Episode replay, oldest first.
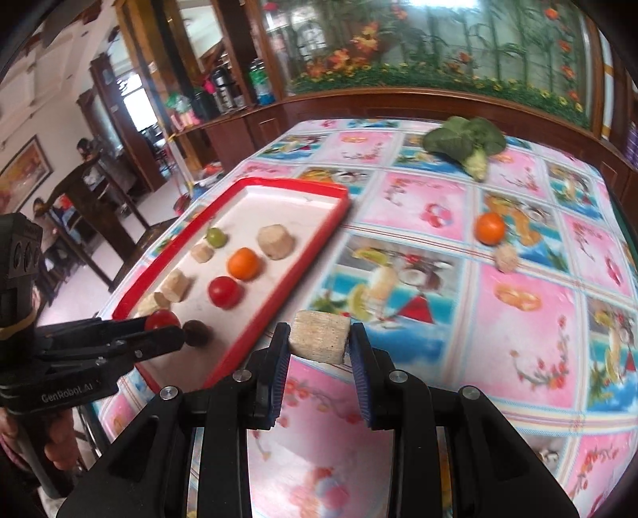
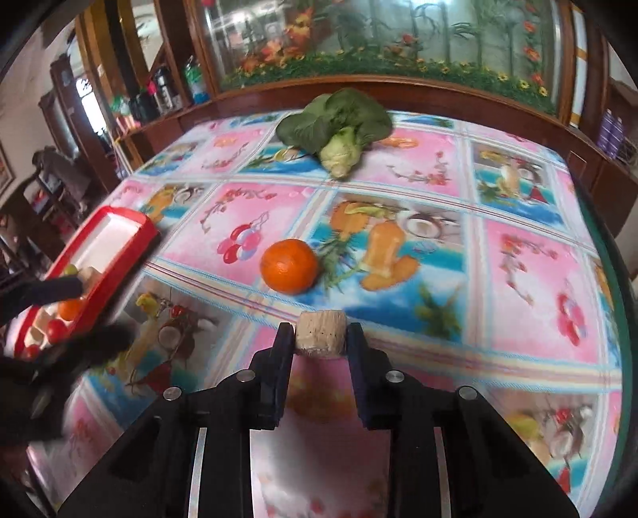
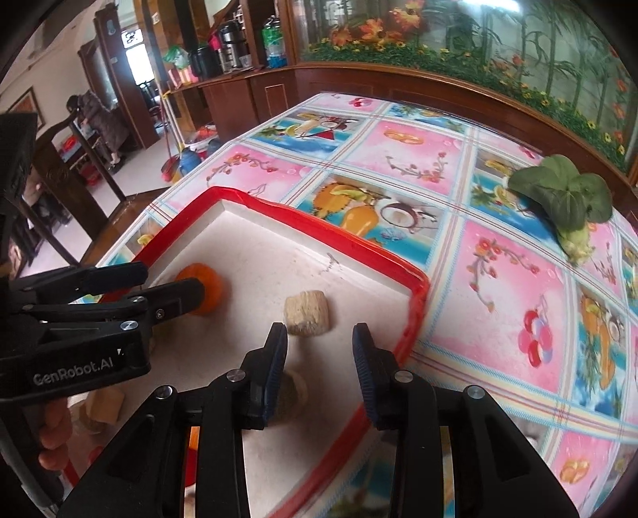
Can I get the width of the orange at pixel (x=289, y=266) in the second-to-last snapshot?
3.6 centimeters.

